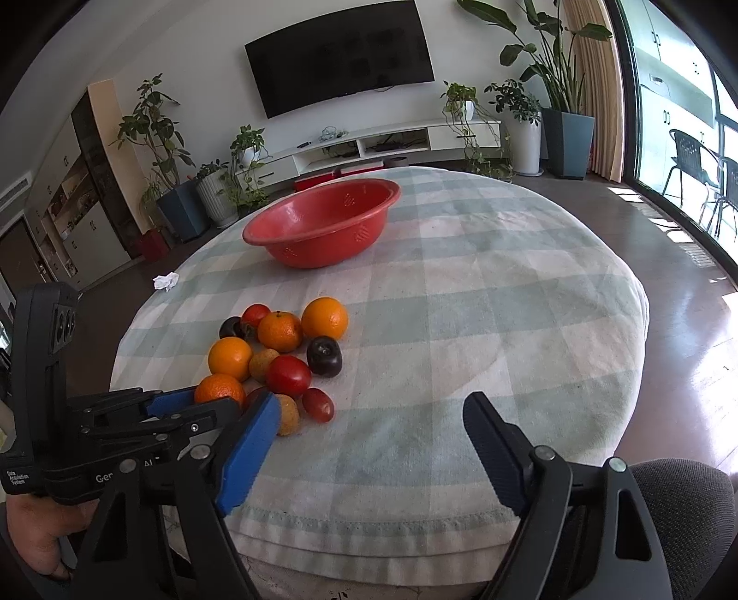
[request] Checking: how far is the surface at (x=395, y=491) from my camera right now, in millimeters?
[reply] 131 millimeters.
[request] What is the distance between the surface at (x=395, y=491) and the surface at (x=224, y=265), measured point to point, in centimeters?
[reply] 39 centimeters.
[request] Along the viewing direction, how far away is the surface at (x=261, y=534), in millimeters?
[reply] 118 millimeters.
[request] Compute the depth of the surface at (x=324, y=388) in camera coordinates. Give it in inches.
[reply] 8 inches.
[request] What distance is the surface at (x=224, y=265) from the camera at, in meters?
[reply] 0.39 meters.
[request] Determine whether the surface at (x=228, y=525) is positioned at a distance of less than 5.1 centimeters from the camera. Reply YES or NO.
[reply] NO.
